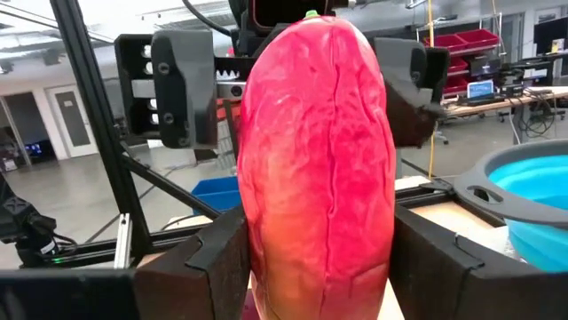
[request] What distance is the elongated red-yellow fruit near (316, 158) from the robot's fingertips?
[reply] 38 mm.
